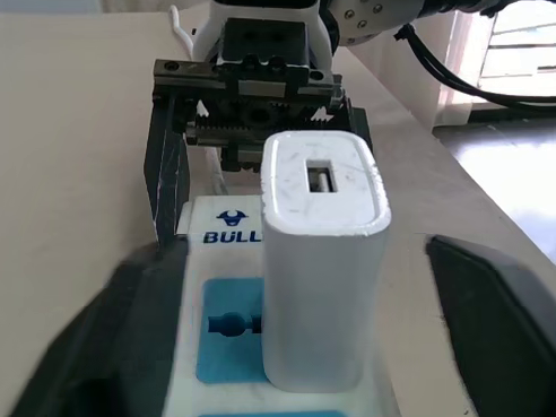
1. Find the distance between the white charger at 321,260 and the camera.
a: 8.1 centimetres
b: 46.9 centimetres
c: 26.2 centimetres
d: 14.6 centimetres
a
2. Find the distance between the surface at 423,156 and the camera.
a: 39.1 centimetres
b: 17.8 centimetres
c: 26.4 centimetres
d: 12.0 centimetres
c
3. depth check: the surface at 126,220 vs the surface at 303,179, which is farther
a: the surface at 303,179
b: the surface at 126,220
b
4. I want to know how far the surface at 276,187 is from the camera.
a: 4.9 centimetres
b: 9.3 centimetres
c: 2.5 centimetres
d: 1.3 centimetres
b
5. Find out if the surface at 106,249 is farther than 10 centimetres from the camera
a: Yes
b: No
a
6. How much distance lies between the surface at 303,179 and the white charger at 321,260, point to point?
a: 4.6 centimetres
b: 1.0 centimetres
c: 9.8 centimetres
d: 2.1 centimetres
d
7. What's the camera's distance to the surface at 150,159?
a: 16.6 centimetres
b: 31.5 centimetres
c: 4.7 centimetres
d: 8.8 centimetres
a
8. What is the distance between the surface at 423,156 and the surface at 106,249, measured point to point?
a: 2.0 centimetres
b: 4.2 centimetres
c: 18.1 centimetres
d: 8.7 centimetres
c
